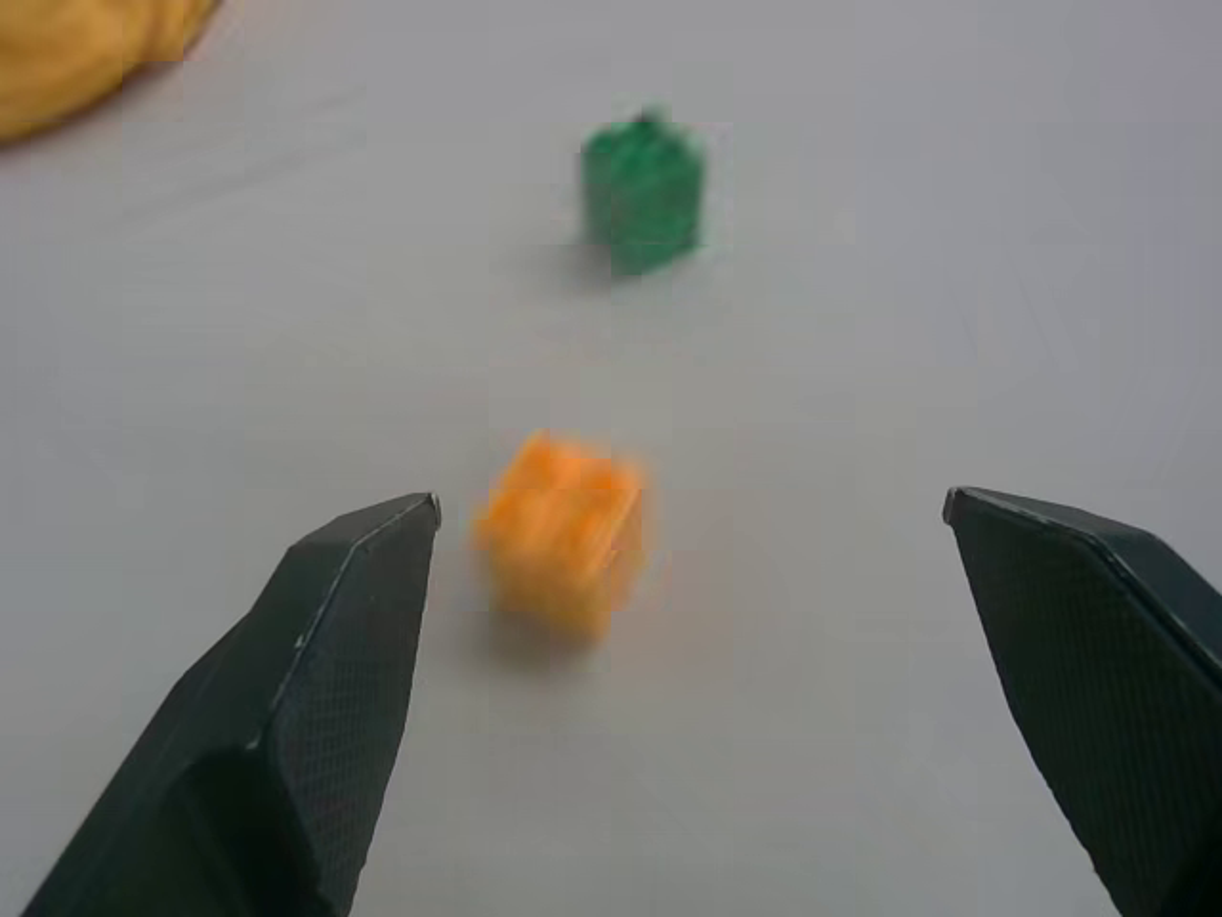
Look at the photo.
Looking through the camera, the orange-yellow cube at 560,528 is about 17.2 cm away.
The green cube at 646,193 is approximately 4.4 cm in width.
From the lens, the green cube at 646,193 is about 24.8 cm away.
